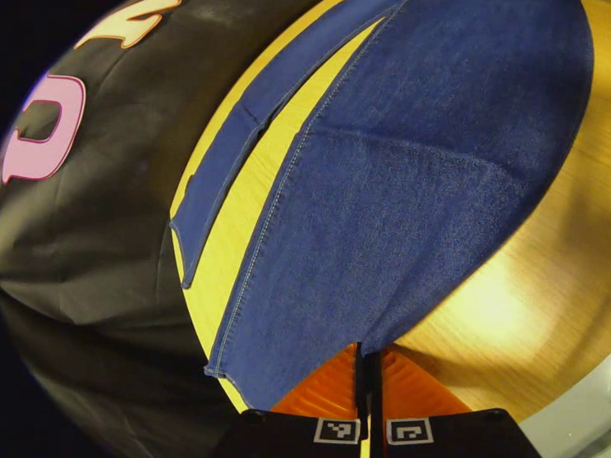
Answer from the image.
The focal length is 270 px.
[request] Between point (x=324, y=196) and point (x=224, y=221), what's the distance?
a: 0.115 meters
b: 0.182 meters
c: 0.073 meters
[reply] b
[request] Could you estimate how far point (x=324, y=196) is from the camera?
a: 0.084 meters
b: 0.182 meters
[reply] b
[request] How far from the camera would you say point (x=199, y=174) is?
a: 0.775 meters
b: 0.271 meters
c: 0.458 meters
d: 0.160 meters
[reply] c
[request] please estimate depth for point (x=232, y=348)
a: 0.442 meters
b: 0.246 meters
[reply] b
